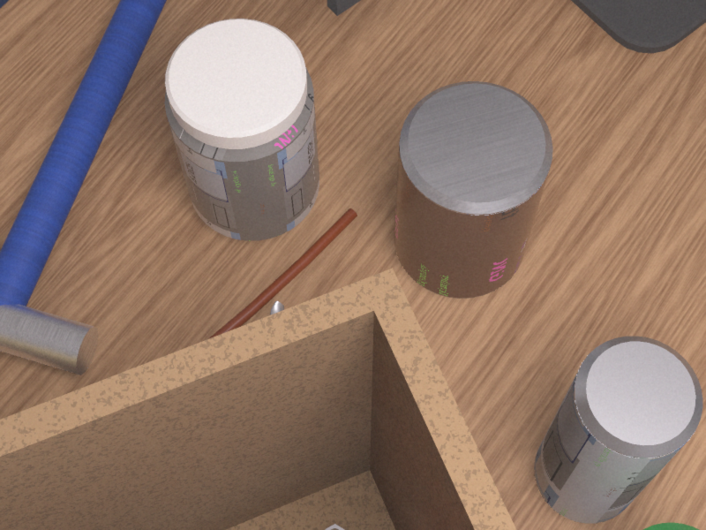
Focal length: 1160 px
What distance is the jar @ (244, 128) from the camera at? Answer in a sentence.
=> From where the picture was taken, the jar @ (244, 128) is about 55.5 centimeters away.
what is distance of the spot at pixel (292, 440) to the camera
Answer in a sentence.
=> From the lens, the spot at pixel (292, 440) is about 49.9 centimeters away.
Guess how far the spot at pixel (506, 155) is from the lens. Answer in a sentence.
=> Looking through the camera, the spot at pixel (506, 155) is about 55.4 centimeters away.
The spot at pixel (279, 306) vs the can @ (469, 187): is the first one nearer the camera? (yes/no)
=> no
Of the spot at pixel (448, 293) and the spot at pixel (93, 442), which is a longer way from the camera? Answer in a sentence.
=> As for the spot at pixel (448, 293) and the spot at pixel (93, 442), the farther away is the spot at pixel (448, 293).
From the camera's viewpoint, is the spot at pixel (61, 460) closer in than the spot at pixel (613, 416)? (yes/no)
=> yes
Quick check: how far is the jar @ (244, 128) from the can @ (469, 187)? Tell me briefly.
=> Straight-line distance, the jar @ (244, 128) to the can @ (469, 187): 11.0 centimeters.
